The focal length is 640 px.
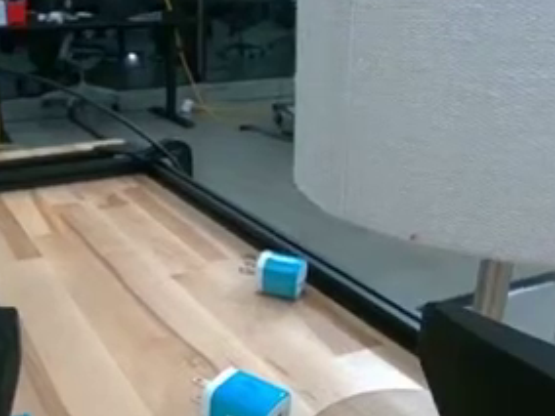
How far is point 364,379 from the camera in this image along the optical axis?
1.363ft

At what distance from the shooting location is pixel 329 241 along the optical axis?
9.274 ft

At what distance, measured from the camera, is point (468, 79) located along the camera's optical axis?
0.539 feet

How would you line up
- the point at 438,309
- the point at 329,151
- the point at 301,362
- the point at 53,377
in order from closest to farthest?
the point at 438,309 → the point at 329,151 → the point at 53,377 → the point at 301,362

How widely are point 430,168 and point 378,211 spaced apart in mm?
20

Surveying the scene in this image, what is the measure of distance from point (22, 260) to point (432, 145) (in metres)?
0.465

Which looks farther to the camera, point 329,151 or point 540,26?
point 329,151

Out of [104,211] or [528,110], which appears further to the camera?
[104,211]

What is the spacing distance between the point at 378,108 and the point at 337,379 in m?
0.272

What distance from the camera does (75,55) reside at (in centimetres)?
453.1

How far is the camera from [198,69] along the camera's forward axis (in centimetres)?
480.6

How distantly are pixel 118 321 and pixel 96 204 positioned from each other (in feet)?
0.886

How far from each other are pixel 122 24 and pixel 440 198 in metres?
4.395

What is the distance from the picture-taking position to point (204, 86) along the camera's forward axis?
487.6cm

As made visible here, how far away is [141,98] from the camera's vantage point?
190.42 inches

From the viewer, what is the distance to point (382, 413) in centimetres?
33.0

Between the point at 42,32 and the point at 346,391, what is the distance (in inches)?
173.58

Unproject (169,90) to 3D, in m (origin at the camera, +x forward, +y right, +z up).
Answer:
(4.718, -0.821, 0.874)

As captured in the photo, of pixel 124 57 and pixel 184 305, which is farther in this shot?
pixel 124 57

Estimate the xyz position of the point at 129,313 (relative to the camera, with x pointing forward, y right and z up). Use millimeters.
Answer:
(473, -113, -80)

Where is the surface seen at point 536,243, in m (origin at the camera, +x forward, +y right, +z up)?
(0.170, 0.063, -0.009)

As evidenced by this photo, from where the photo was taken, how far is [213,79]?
4.888 m

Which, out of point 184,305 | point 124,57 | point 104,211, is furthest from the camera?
point 124,57
